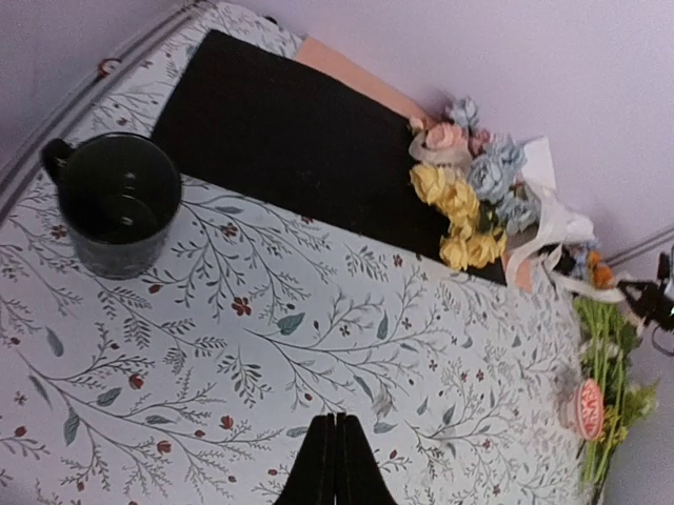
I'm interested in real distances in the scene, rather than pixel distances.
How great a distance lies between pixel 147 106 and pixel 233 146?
0.349 ft

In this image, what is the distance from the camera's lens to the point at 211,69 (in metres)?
0.39

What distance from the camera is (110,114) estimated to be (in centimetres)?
30.3

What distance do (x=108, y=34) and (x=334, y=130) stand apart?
33.1 centimetres

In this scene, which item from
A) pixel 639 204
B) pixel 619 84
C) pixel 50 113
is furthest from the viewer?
pixel 639 204

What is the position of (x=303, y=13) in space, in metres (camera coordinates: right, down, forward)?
(-0.049, -0.386, 0.503)

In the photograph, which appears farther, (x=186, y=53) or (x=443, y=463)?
(x=186, y=53)

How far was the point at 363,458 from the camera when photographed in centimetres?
6.9

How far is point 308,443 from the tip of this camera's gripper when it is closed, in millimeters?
20

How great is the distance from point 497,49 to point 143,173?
55.9cm

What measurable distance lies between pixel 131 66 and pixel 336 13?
1.101 feet

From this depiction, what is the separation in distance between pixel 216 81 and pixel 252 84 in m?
0.05

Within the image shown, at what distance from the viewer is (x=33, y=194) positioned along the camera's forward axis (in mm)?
238

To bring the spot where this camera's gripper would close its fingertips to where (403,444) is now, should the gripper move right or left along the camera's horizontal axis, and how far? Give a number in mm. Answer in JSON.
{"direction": "right", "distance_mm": 72}

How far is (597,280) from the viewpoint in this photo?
713 mm

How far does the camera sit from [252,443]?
0.26m

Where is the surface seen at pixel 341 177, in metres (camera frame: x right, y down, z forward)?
(0.010, -0.085, 0.426)

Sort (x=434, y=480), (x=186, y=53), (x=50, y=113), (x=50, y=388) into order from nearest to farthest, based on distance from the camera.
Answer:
1. (x=50, y=388)
2. (x=50, y=113)
3. (x=434, y=480)
4. (x=186, y=53)

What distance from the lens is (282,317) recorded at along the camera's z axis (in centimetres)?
32.1

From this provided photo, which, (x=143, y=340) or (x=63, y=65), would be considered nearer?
(x=143, y=340)

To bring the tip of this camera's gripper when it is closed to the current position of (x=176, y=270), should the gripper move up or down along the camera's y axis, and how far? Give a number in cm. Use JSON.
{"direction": "up", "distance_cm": 3.2}

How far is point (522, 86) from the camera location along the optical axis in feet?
1.77

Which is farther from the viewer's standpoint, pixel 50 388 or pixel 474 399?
pixel 474 399

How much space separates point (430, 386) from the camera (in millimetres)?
373

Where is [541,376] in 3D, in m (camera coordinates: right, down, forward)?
(0.336, 0.208, 0.489)

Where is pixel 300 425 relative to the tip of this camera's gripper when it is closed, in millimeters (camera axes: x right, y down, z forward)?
(-29, 104, 194)

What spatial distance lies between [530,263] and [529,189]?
15.7 cm
